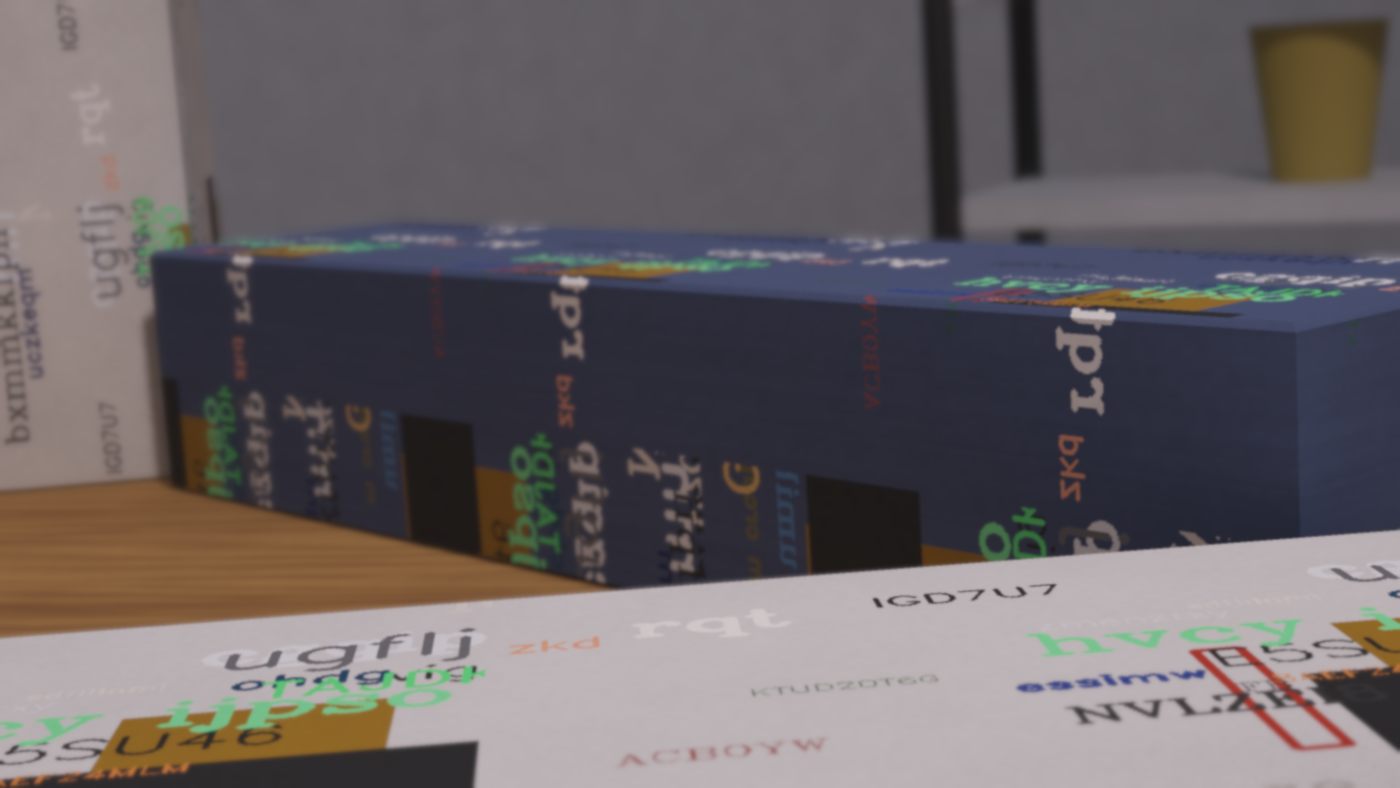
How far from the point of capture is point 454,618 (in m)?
0.181

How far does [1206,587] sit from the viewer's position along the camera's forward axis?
0.176 m

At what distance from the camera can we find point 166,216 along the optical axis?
360 mm

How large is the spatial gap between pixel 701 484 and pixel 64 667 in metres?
0.098

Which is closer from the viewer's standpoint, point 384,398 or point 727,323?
point 727,323

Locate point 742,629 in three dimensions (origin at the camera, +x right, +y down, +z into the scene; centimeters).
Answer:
(0.3, 1.8, 17.3)

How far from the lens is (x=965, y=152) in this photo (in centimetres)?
382.0

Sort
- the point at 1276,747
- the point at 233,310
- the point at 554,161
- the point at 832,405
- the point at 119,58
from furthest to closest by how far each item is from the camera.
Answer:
the point at 554,161 → the point at 119,58 → the point at 233,310 → the point at 832,405 → the point at 1276,747

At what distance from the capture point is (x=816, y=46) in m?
3.700

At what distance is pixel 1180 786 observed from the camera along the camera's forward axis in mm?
132

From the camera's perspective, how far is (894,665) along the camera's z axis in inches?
6.31

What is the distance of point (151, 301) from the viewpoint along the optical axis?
0.361m

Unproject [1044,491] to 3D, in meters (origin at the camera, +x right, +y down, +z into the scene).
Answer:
(0.034, 0.010, 0.218)

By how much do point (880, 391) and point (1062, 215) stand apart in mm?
1168

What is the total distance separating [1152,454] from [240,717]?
9.1 cm

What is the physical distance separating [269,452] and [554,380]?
0.073m

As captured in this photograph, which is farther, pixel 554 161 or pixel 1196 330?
pixel 554 161

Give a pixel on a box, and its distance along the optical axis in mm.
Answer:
(778, 396), 245 mm
